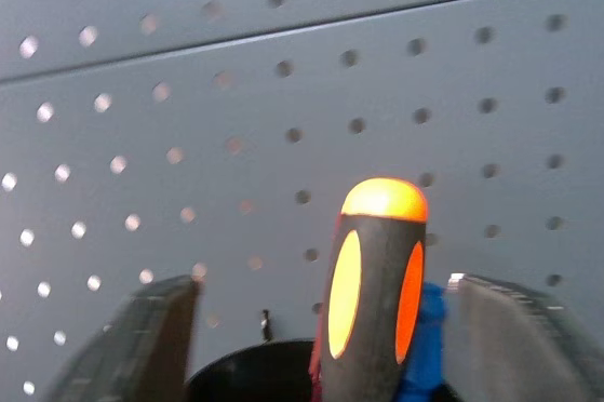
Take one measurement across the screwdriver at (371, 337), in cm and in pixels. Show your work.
True size: about 2.5 cm
Edges: (318, 329), (408, 343)
Apparent size = sqrt((408 - 318)^2 + (343 - 329)^2) = 91 px
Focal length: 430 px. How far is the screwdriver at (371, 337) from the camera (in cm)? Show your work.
Depth = focal length * true size / apparent size = 430 * 2.5 / 91 = 11.8 cm
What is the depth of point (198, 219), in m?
0.201
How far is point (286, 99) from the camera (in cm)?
18.2
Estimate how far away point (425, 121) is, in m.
0.180
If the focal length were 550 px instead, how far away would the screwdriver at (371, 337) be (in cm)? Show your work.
Depth = focal length * true size / apparent size = 550 * 2.5 / 91 = 15.1 cm
